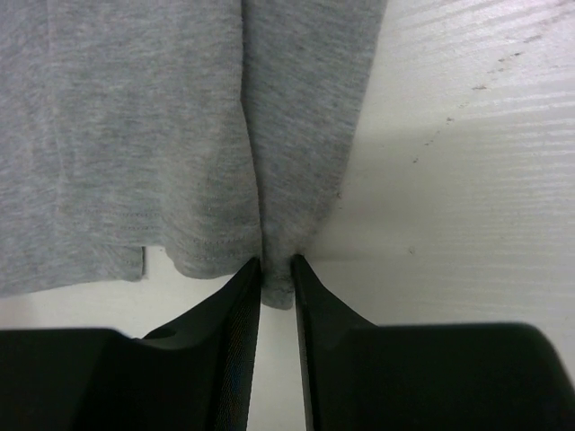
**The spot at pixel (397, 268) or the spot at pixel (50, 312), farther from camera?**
the spot at pixel (50, 312)

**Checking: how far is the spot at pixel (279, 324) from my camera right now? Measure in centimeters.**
around 16.7 cm

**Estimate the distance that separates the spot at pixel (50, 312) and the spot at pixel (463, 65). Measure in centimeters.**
around 28.7 cm

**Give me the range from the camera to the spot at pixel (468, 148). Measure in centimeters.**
around 11.3 cm

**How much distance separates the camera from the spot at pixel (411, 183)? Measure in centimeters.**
around 12.4 cm

